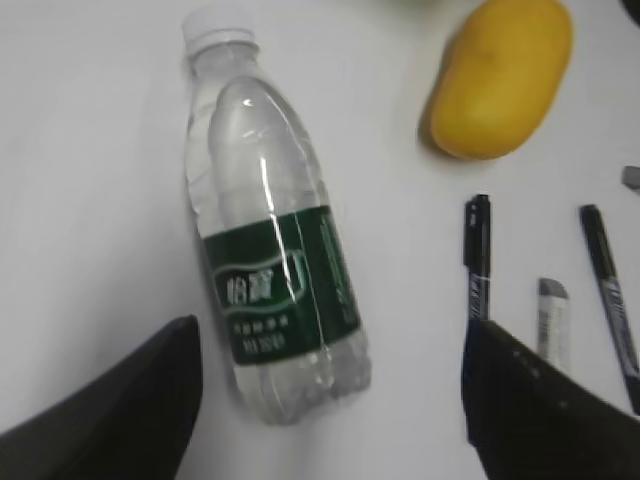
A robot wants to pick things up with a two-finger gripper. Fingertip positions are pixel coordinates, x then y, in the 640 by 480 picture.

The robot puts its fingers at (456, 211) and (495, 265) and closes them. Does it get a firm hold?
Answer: No

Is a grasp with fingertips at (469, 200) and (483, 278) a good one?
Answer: No

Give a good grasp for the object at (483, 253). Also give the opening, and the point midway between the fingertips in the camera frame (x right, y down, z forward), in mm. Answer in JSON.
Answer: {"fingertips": [[436, 242], [513, 263]], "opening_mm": 55, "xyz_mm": [92, 18, 289]}

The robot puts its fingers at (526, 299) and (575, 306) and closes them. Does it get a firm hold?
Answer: Yes

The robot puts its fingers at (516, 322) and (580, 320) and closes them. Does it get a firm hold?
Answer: Yes

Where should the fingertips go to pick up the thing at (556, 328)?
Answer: [[524, 325], [574, 325]]

